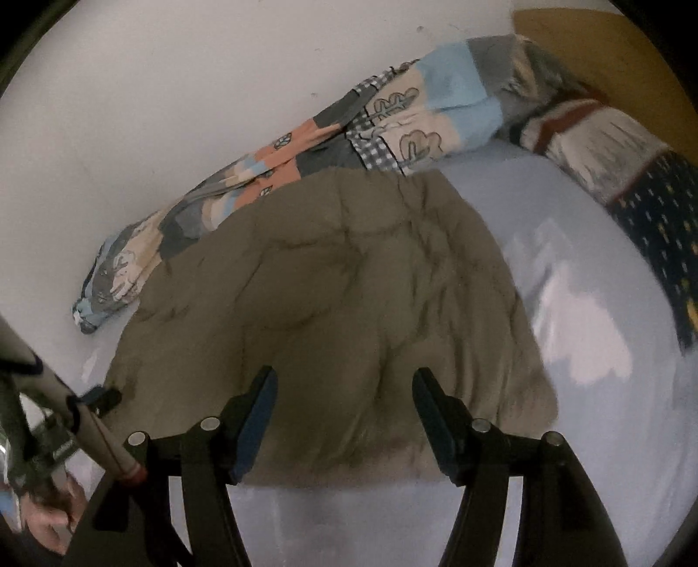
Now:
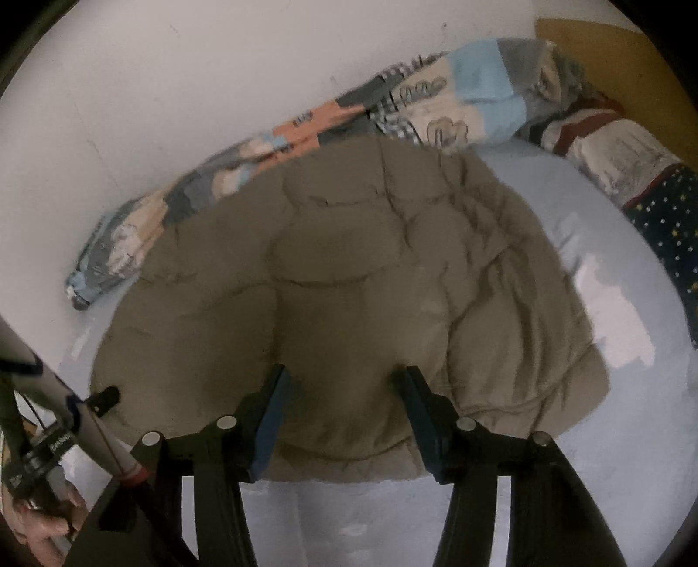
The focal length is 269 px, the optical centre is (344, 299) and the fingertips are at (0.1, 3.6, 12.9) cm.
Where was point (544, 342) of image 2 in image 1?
[476, 376]
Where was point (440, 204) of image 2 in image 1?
[395, 233]
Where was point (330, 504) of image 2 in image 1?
[303, 508]
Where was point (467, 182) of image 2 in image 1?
[427, 205]
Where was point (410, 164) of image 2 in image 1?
[367, 195]
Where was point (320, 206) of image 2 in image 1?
[283, 248]
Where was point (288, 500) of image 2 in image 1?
[268, 504]
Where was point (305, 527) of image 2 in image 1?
[283, 528]
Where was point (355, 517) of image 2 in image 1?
[324, 519]
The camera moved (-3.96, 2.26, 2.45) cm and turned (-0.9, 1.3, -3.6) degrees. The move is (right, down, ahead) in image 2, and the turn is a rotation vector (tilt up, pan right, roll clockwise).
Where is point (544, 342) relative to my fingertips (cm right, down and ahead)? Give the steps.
Same point in image 1: (476, 376)
Lens distortion: too large to triangulate
Depth by eye ≈ 12.3 cm
Right of the camera ≈ 11.7 cm
Down from the camera ≈ 2.5 cm
From the fingertips = (right, down, depth) − fingertips = (11.7, 2.5, 12.3) − (0.1, 3.6, 12.9) = (11.6, -1.1, -0.6) cm
Between the fingers? no
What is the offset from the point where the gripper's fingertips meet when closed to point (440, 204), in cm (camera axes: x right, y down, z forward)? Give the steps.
Same point in image 1: (395, 233)
Lens distortion: too large to triangulate
Depth by eye ≈ 21.0 cm
Right of the camera ≈ 8.2 cm
Down from the camera ≈ -8.2 cm
From the fingertips = (right, down, depth) − fingertips = (8.2, -8.2, 21.0) − (0.1, 3.6, 12.9) = (8.1, -11.8, 8.1) cm
Between the fingers? no
